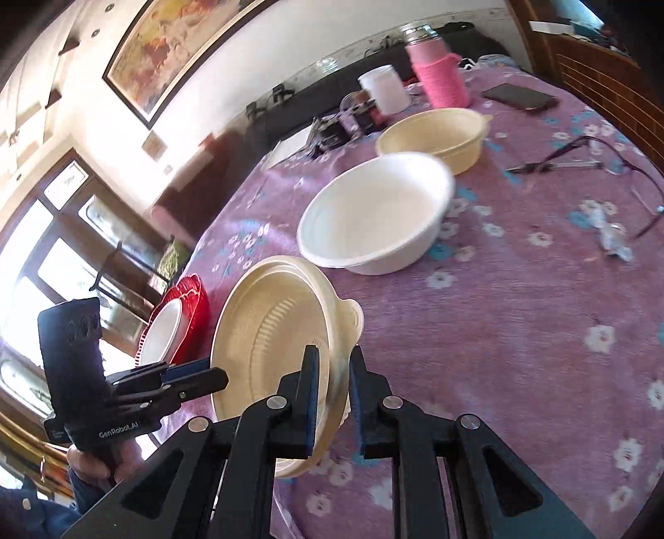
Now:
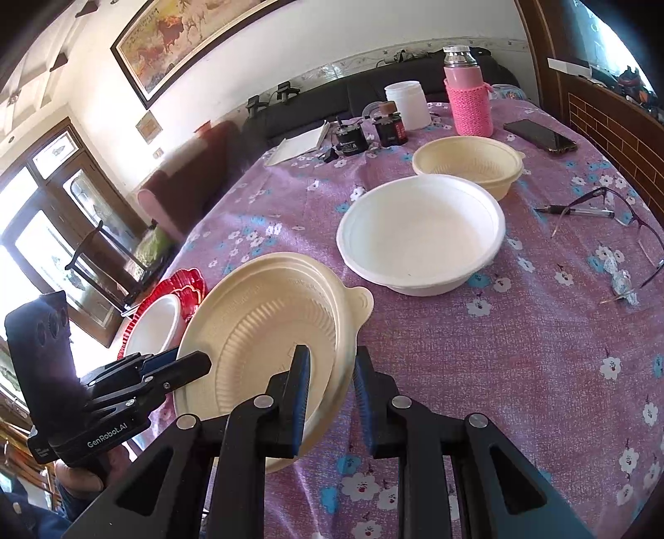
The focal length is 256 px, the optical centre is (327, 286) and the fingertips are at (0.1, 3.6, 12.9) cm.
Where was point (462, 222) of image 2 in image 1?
[412, 194]
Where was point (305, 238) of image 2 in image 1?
[287, 234]
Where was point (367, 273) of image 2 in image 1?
[326, 260]
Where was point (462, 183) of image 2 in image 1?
[417, 157]
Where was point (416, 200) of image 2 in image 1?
[373, 182]
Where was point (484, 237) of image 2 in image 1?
[431, 204]
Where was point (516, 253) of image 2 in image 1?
[482, 219]
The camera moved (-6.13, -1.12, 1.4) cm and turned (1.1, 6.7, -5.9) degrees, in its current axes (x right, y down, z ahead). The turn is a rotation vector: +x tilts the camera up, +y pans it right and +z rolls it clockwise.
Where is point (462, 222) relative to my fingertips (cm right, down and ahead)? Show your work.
Same point in image 1: (412, 194)
Lens distortion: too large to triangulate
Depth ≈ 22.9 cm
Right of the camera ≈ 13.7 cm
Down from the camera ≈ -6.5 cm
From the fingertips = (right, down, depth) - fingertips = (13.7, -6.5, 22.9) - (0.1, 3.6, 12.9) = (13.6, -10.1, 10.0) cm
Between the fingers? no
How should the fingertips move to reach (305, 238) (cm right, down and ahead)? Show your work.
Same point in image 1: (287, 234)
Lens distortion: small
With the camera's turn undone = (287, 234) rotated by (-1.1, -6.7, 5.9) degrees = (261, 232)
Parallax in x = 261 - 305 = -44 px
Pixels from centre = 261 - 327 = -66 px
Depth = (focal length · move right - pixels from centre · move ahead) / parallax = (256 · (-6.13) - (-66) · 1.4) / (-44) = (-1569.28 - (-92.4)) / (-44) = -1476.88 / (-44) = 33.6 cm
Right of the camera ≈ -3.0 cm
Down from the camera ≈ -6.4 cm
From the fingertips = (right, down, depth) - fingertips = (-3.0, -6.4, 33.6) - (0.1, 3.6, 12.9) = (-3.1, -10.0, 20.7) cm
Between the fingers? no
